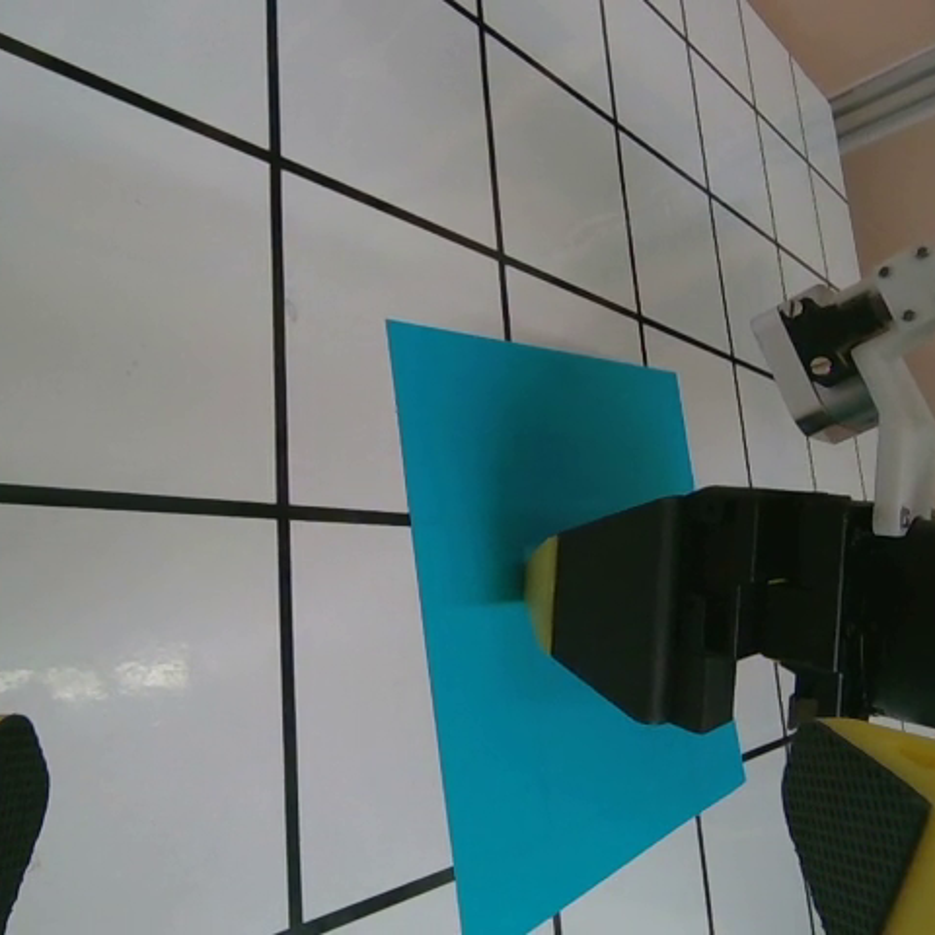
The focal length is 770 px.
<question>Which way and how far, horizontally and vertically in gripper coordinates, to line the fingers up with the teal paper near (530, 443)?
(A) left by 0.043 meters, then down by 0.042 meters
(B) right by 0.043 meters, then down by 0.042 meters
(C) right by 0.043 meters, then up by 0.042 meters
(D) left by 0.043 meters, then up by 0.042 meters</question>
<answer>(B)</answer>
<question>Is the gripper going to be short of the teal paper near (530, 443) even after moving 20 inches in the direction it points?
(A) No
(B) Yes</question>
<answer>(A)</answer>
